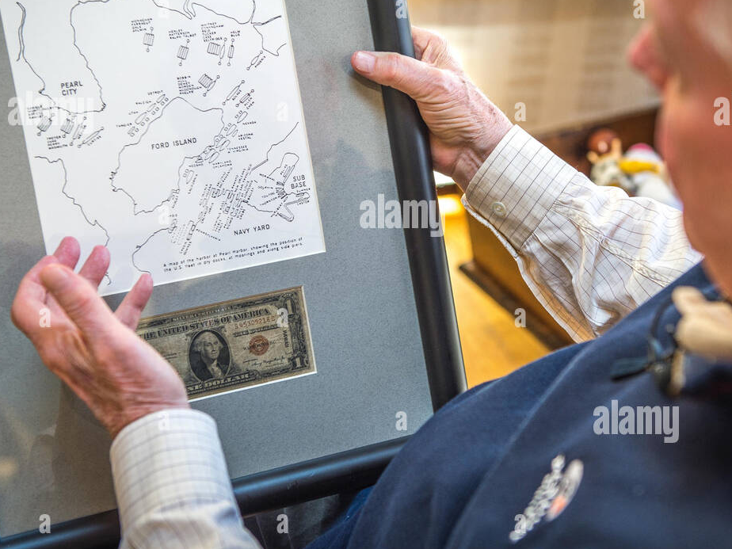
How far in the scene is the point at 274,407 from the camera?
875 millimetres

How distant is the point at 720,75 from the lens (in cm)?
45

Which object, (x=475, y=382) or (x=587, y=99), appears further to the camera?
(x=587, y=99)

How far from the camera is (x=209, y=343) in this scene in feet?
2.79

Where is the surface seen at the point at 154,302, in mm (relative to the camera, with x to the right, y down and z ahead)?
(-226, 29, 835)

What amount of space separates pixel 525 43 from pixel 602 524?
2.47 meters

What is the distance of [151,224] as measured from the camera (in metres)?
0.83

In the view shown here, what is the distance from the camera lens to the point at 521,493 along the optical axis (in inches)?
24.7

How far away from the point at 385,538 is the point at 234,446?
0.75 ft

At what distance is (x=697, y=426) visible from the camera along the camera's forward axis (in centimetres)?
55

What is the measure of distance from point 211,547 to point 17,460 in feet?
0.90

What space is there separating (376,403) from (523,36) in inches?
85.0

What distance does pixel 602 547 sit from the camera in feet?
1.73

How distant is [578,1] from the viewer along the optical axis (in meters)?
2.79

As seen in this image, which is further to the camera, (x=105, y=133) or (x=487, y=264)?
(x=487, y=264)

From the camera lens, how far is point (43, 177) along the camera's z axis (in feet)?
2.62

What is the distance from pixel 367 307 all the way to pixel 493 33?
2015 mm

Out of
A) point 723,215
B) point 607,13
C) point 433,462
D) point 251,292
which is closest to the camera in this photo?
point 723,215

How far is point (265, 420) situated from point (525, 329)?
169 centimetres

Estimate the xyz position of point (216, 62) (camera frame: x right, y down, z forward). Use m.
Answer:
(-0.16, -0.23, 0.83)

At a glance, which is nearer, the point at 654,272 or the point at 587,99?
the point at 654,272

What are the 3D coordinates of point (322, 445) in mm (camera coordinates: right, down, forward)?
(-49, 195, 887)

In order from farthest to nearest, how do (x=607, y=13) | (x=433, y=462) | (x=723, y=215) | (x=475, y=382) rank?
(x=607, y=13), (x=475, y=382), (x=433, y=462), (x=723, y=215)
